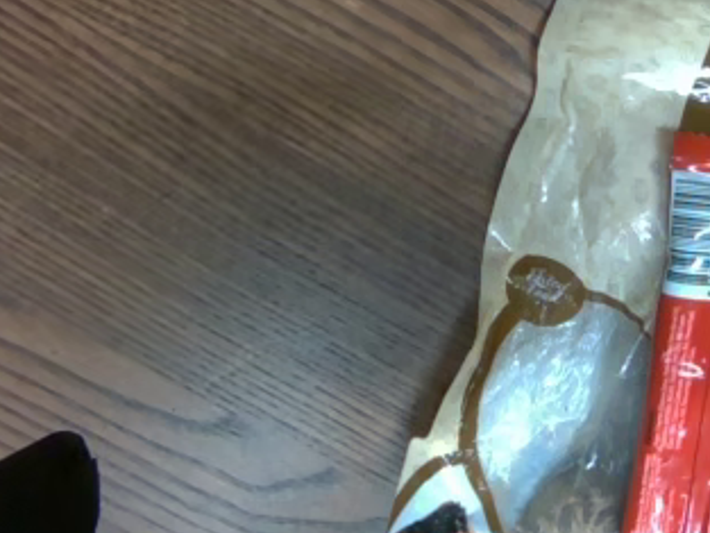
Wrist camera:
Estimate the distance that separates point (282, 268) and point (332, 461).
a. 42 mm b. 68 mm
b. 68 mm

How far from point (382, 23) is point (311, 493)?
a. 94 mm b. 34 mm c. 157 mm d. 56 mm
c. 157 mm

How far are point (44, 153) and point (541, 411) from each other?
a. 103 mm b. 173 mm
b. 173 mm

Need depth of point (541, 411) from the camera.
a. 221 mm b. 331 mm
a. 221 mm

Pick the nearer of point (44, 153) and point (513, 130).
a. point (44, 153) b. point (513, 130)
b. point (513, 130)

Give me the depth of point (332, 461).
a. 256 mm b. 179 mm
a. 256 mm

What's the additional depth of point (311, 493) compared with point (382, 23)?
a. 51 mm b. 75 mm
a. 51 mm

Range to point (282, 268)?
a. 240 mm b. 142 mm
a. 240 mm

